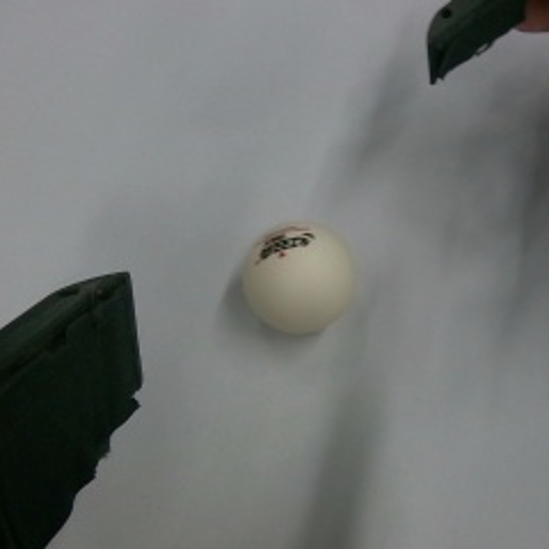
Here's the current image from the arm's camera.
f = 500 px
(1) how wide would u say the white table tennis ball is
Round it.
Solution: about 4 centimetres
